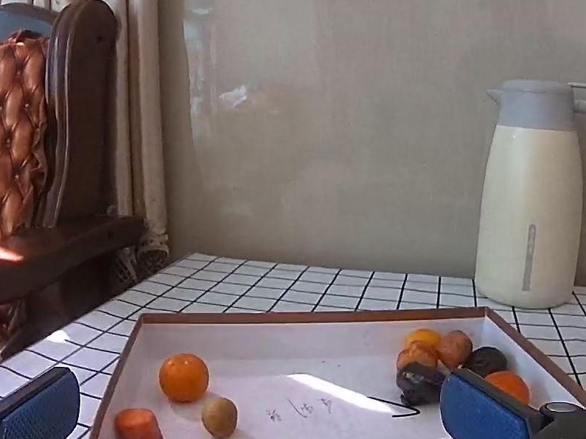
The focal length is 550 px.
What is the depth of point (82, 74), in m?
0.750
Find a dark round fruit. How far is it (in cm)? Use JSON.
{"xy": [485, 355], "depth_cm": 44.4}
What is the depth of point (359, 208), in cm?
80.1
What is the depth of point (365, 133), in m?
0.777
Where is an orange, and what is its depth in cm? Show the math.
Pixel: (182, 375)
Edge pixels: (158, 378), (208, 378)
Span in pixels = 208 - 158 = 50 px
Physical span ~ 3.9 cm
Depth = focal length * physical span / span in pixels = 550 * 3.9 / 50 = 42.9 cm
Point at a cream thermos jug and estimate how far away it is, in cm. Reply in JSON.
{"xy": [530, 212], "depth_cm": 58.9}
